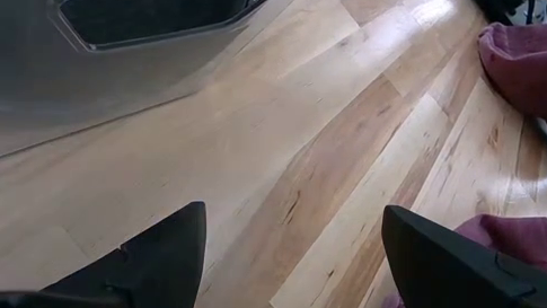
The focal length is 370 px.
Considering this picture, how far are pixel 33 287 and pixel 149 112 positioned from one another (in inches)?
3.50

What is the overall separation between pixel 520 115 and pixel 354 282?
39.3cm

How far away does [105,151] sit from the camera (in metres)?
0.16

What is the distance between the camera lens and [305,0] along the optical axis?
29.7 cm

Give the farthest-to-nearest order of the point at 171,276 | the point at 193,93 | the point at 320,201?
the point at 320,201
the point at 193,93
the point at 171,276

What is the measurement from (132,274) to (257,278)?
0.392 ft

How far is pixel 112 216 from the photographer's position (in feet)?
0.49

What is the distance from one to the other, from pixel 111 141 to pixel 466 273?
0.479 feet

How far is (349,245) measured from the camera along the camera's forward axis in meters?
0.22

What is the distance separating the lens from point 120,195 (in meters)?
0.15

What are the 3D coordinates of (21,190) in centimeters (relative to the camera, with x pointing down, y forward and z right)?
(1.4, 13.5, -9.5)

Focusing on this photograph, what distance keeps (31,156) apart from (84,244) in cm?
4.1

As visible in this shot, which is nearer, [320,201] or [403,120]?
[320,201]

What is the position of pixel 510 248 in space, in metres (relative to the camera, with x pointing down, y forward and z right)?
(0.063, 0.240, 0.157)

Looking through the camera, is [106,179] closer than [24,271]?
No

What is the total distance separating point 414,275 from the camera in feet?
0.29

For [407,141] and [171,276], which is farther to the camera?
[407,141]

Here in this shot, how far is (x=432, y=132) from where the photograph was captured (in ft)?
1.07

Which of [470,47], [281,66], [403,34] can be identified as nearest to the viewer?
[281,66]

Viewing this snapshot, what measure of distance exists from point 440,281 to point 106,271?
0.220ft

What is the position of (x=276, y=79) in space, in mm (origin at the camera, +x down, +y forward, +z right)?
(-49, 241, 2)

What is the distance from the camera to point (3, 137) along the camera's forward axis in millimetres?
139

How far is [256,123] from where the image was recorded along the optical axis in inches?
8.49
